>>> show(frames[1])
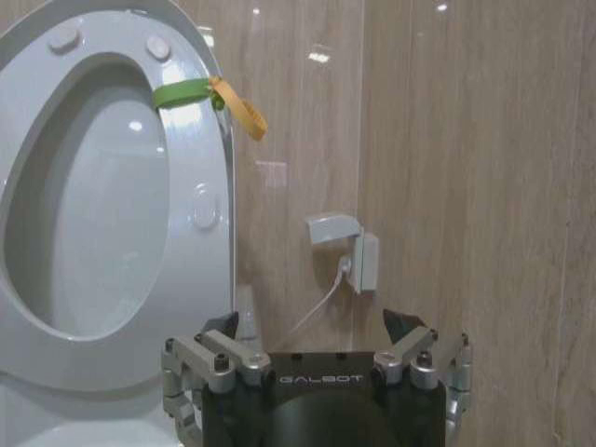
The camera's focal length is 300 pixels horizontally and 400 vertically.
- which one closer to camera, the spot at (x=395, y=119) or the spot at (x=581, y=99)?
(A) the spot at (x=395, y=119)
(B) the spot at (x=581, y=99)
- (B)
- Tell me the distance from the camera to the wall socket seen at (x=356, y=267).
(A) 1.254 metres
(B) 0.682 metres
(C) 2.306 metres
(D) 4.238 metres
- (B)
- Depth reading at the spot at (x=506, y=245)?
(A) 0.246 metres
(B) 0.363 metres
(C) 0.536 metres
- (B)
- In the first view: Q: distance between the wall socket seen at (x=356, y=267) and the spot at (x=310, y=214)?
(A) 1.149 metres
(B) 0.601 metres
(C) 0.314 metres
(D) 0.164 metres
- (D)
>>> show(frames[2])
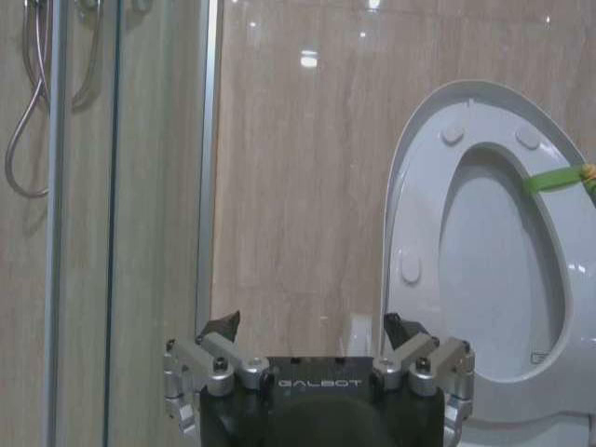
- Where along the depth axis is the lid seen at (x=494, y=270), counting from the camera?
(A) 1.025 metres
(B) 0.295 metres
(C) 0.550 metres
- (C)
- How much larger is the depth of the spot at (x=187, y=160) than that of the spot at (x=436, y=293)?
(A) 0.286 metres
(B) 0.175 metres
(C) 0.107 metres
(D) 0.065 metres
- (A)
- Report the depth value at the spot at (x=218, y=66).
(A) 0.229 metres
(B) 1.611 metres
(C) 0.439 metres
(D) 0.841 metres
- (D)
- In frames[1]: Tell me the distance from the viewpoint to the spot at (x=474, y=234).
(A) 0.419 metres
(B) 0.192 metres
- (A)
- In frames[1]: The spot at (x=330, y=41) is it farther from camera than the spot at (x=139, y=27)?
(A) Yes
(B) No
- (A)
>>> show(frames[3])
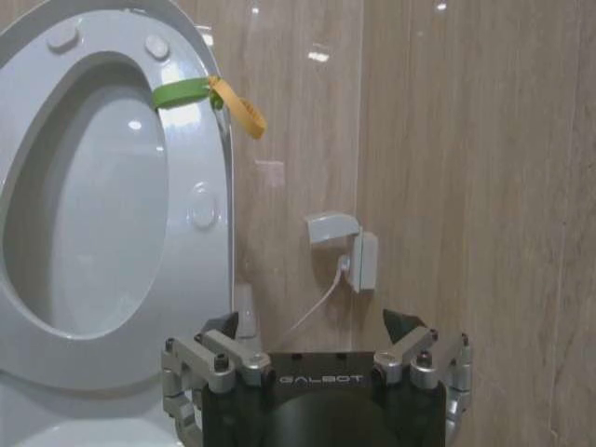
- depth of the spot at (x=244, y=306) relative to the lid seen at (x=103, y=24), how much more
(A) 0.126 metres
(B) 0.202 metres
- (A)
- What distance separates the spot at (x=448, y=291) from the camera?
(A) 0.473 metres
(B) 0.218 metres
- (A)
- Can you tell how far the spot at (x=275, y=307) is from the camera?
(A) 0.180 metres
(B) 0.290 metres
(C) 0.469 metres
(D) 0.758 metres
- (D)
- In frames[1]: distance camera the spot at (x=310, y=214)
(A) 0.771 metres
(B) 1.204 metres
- (A)
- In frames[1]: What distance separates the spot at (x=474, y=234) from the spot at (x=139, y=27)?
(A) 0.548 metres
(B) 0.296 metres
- (A)
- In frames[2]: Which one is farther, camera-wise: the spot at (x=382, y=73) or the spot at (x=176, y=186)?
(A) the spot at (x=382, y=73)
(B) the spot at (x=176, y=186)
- (A)
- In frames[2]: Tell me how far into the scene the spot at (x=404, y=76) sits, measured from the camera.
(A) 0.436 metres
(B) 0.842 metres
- (B)
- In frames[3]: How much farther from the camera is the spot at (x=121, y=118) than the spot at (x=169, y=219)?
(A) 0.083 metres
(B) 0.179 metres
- (A)
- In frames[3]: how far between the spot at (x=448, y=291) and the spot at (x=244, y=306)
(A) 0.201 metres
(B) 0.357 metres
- (B)
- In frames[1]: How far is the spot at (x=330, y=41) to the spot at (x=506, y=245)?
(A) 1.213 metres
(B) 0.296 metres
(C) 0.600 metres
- (C)
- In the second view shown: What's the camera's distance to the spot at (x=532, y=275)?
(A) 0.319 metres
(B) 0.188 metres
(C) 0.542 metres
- (C)
